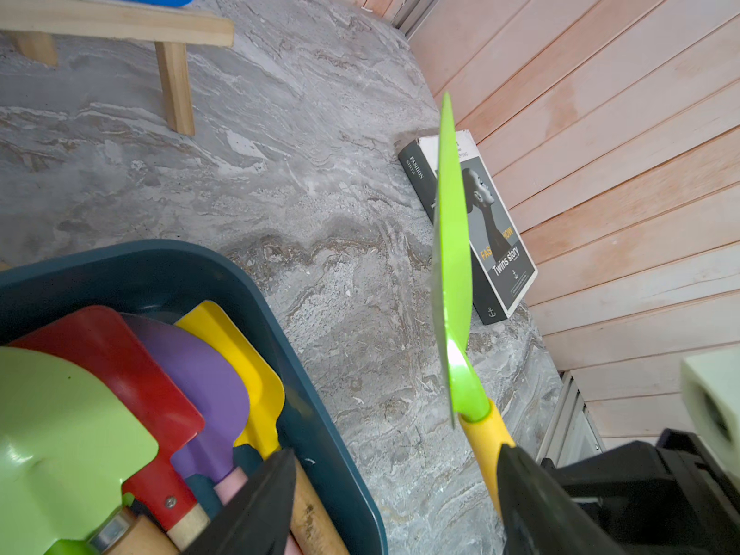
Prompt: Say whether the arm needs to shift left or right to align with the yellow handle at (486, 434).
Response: Right

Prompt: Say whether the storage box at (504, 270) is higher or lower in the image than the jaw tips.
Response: Higher

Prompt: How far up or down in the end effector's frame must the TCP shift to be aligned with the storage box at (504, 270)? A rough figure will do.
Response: 112 mm down

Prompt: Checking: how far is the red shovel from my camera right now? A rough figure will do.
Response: About 159 mm

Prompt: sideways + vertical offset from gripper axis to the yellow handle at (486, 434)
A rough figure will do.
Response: 38 mm to the right / 25 mm down

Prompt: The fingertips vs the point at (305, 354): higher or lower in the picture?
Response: Lower

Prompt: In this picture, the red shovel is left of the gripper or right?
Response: Left

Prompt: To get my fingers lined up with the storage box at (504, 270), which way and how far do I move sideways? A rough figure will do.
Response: 167 mm to the right

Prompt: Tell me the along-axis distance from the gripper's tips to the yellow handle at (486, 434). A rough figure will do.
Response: About 29 mm

